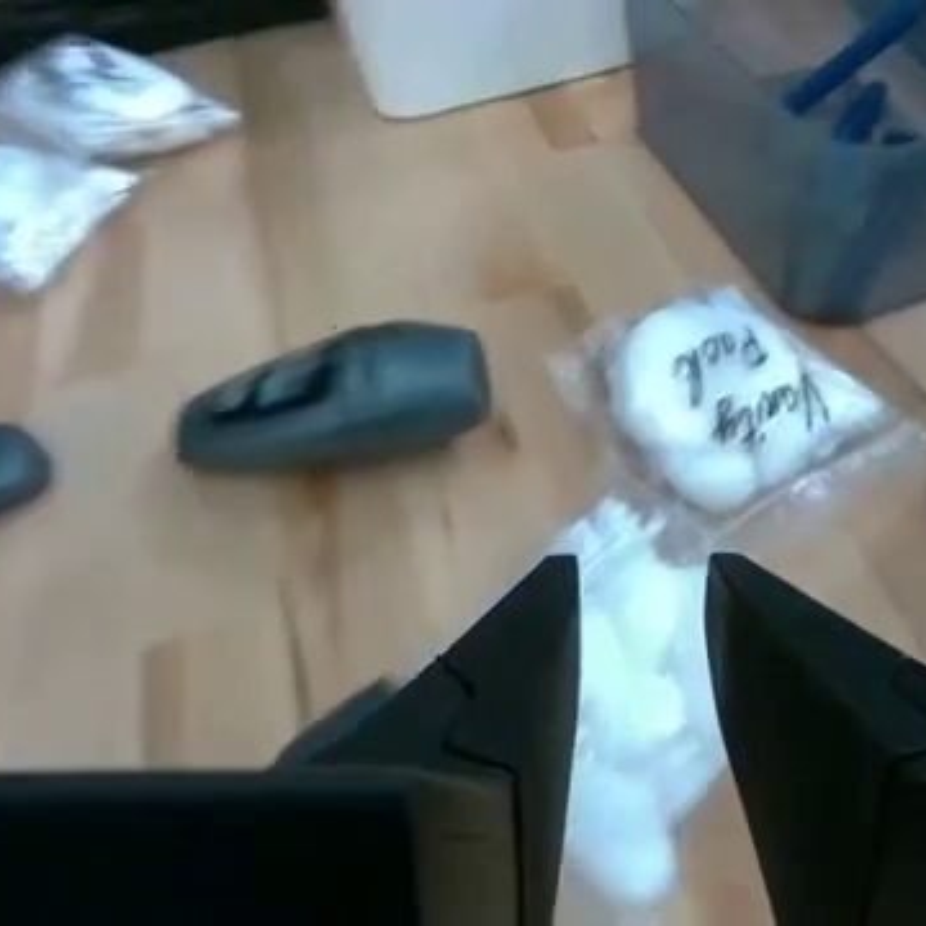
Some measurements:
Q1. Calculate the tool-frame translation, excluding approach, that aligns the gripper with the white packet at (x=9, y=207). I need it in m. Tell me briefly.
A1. About 0.258 m left and 0.030 m up.

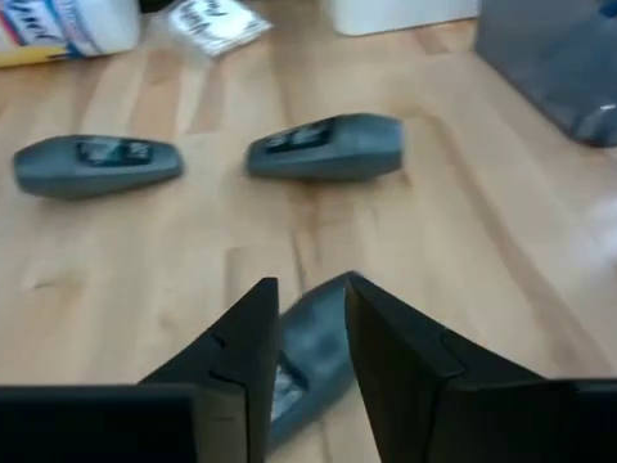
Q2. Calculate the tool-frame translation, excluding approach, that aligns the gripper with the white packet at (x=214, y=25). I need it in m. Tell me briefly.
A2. About 0.078 m left and 0.100 m up.

